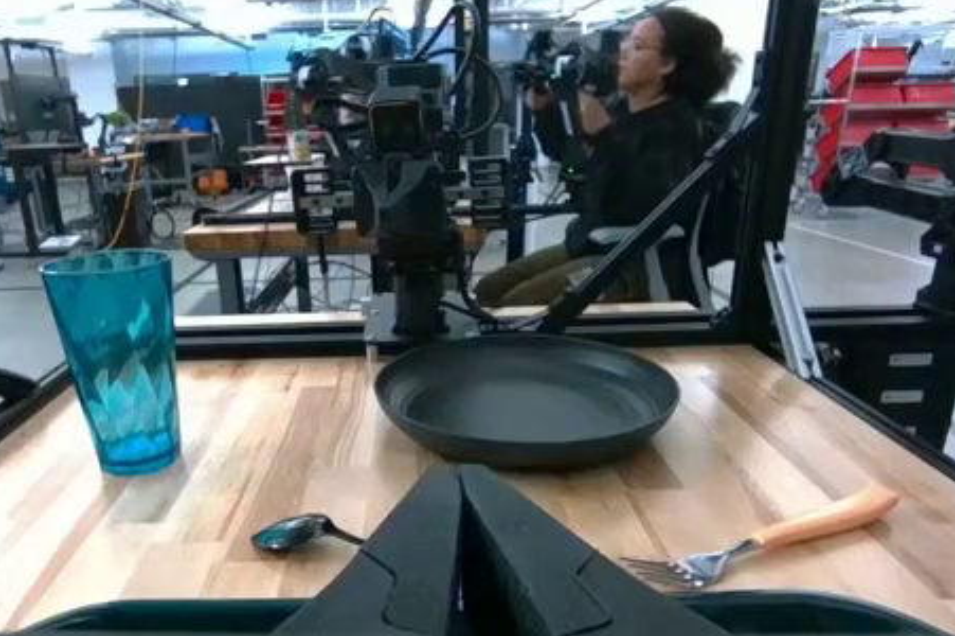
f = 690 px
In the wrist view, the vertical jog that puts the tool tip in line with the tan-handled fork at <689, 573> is 7.1 inches down.
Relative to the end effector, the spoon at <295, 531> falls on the left.
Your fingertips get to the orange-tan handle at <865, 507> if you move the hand 11.1 inches right, 6.6 inches down and 11.0 inches forward.
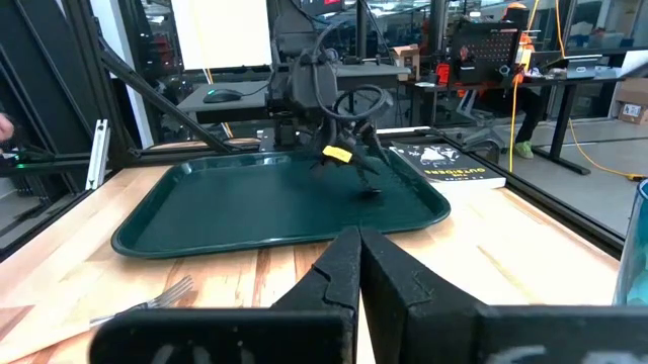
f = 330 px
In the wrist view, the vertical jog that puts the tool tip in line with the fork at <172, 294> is 7.0 inches down.
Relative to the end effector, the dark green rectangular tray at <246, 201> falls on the left.
